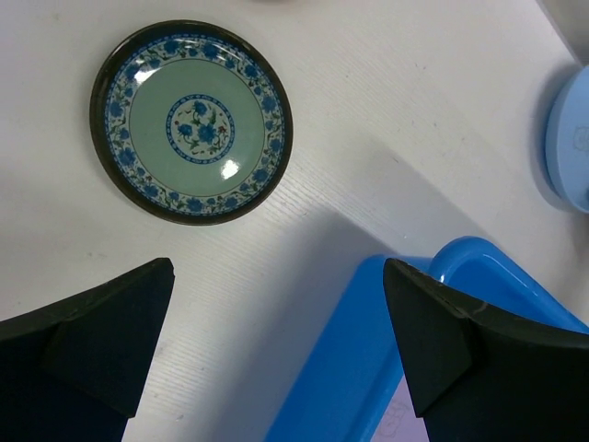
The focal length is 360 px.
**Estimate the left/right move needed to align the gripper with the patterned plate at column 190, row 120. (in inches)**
left by 3.0

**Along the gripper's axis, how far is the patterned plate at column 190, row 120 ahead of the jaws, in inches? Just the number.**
6.2

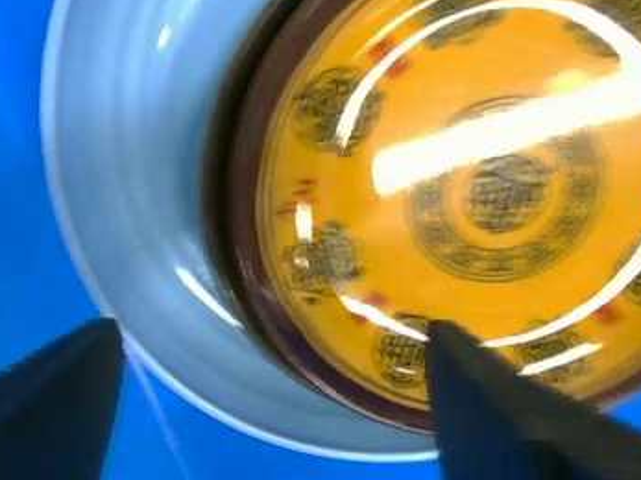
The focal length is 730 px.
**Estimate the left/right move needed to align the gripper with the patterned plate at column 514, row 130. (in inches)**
right by 2.4

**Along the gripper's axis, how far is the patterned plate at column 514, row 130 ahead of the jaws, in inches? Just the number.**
2.7

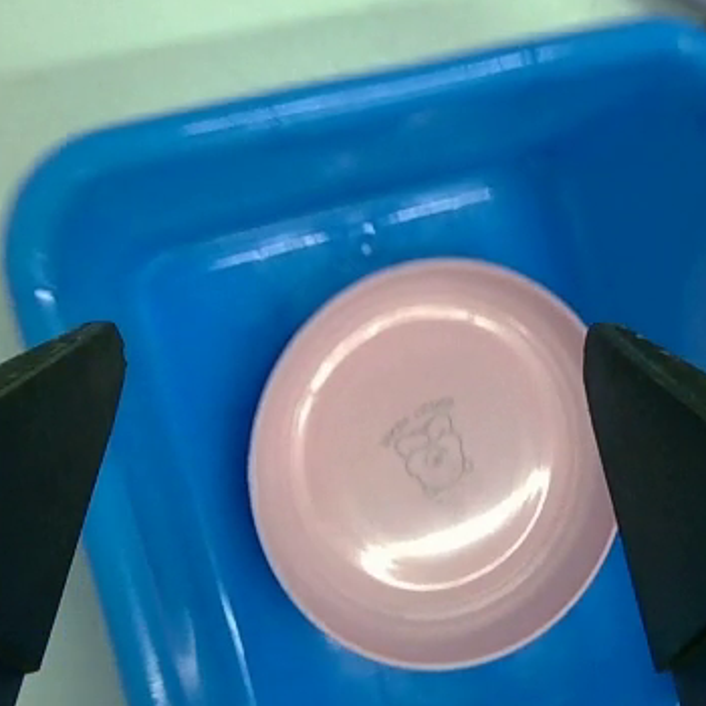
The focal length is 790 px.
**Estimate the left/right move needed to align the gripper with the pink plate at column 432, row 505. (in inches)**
right by 1.0

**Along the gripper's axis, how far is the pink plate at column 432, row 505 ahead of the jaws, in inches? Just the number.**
2.9

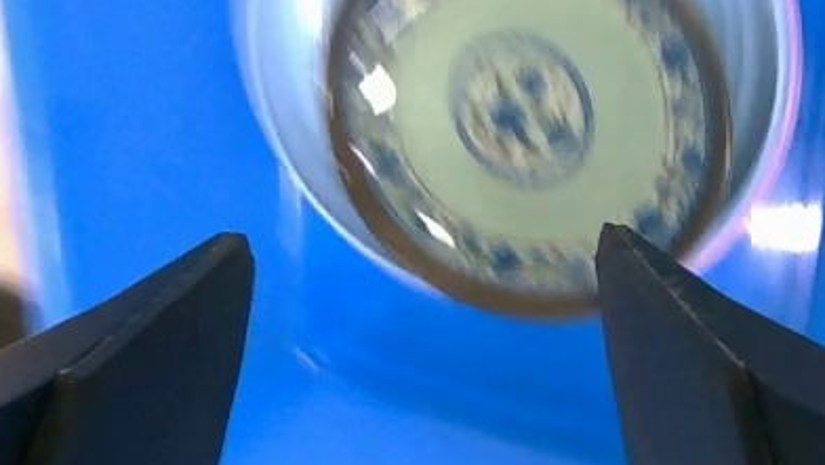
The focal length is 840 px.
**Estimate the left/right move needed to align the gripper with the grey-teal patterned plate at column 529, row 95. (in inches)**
right by 1.3

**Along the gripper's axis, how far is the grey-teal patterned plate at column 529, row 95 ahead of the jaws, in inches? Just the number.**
5.0

